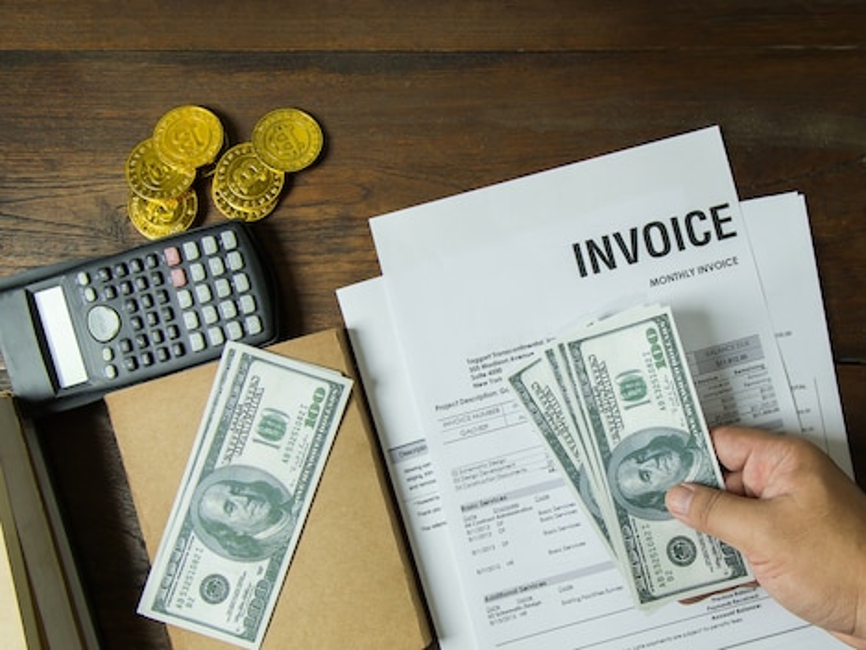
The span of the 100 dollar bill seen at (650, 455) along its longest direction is 15.8 cm.
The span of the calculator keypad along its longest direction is 9.7 cm.
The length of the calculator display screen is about 5.7 cm.
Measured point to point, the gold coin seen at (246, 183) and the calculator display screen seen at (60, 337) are 13.7 cm apart.
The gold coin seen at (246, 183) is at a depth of 78.2 cm.
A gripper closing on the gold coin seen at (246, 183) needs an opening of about 4.2 cm.
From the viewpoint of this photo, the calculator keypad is 77.8 cm away.
